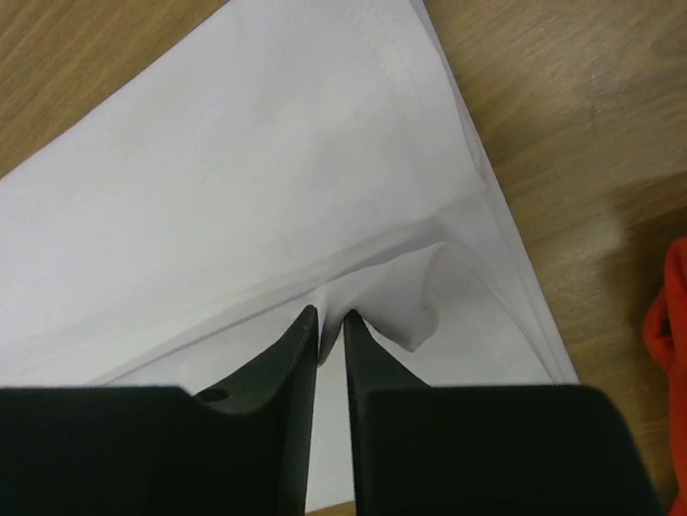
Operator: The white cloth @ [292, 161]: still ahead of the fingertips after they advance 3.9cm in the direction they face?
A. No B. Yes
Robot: B.
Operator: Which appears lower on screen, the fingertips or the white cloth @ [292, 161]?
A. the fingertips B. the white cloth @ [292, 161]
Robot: A.
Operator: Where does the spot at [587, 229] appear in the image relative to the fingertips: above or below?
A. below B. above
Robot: B.
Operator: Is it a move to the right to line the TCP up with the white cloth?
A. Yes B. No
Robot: B.
